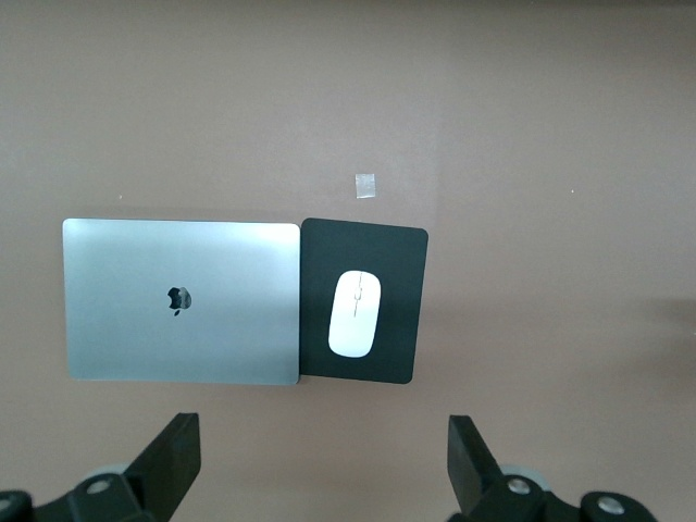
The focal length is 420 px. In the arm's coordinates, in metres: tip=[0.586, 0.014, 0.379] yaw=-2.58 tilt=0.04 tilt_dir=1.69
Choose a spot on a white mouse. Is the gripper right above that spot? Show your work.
White mouse: at (359, 288)
Where the gripper would land: (348, 279)
Offset right in the image ≈ 0.014 m
Offset up in the image ≈ -0.011 m
Image right, in the arm's axes = (cos(yaw), sin(yaw)) = (cos(-2.58), sin(-2.58)) = (-0.846, -0.533)
Image up, in the arm's axes = (-sin(yaw), cos(yaw)) = (0.533, -0.846)
Move = offset right × image right + offset up × image up = 0.014 × (-0.846, -0.533) + (-0.011) × (0.533, -0.846) = (-0.018, 0.002) m
Target = tip + move = (0.586, 0.014) + (-0.018, 0.002) = (0.568, 0.016) m
Distance to move = √((-0.018)² + 0.002²) = 0.018 m
Lined up (within 0.02 m)? 0.018 < 0.02, so yes
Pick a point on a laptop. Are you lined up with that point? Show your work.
Laptop: at (191, 301)
Where the gripper would land: (348, 279)
Offset right in the image ≈ -0.198 m
Offset up in the image ≈ -0.023 m
Image right, in the arm's axes = (cos(yaw), sin(yaw)) = (cos(-2.58), sin(-2.58)) = (-0.846, -0.533)
Image up, in the arm's axes = (-sin(yaw), cos(yaw)) = (0.533, -0.846)
Move = offset right × image right + offset up × image up = -0.198 × (-0.846, -0.533) + (-0.023) × (0.533, -0.846) = (0.155, 0.125) m
Target = tip + move = (0.586, 0.014) + (0.155, 0.125) = (0.741, 0.139) m
Distance to move = √(0.155² + 0.125²) = 0.199 m
Lined up (within 0.02 m)? 0.199 ≥ 0.02, so no
